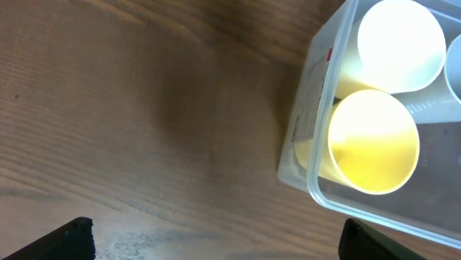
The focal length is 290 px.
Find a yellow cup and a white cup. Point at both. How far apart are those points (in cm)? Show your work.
Yellow cup: pixel (369, 159), depth ~ 25.8 cm
White cup: pixel (394, 54), depth ~ 22.5 cm
Offset across the image ~ 8.6 cm
Depth offset = 25.8 - 22.5 = 3.3 cm
Straight-line distance = sqrt(offset across the image**2 + depth offset**2) = sqrt(8.6**2 + 3.3**2) = 9.2 cm
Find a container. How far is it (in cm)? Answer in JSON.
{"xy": [440, 208], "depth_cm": 31.1}
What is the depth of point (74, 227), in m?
0.086
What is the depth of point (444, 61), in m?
0.230
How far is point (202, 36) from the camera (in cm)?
29.6
